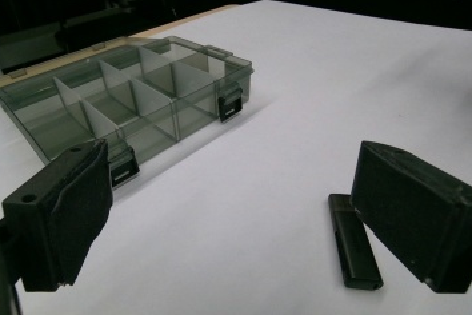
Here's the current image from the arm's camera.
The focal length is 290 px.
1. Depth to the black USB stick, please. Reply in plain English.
From the look of it, the black USB stick is 15.0 cm from the camera.
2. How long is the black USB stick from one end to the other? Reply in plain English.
Lengthwise, the black USB stick comes in at around 6.0 cm.
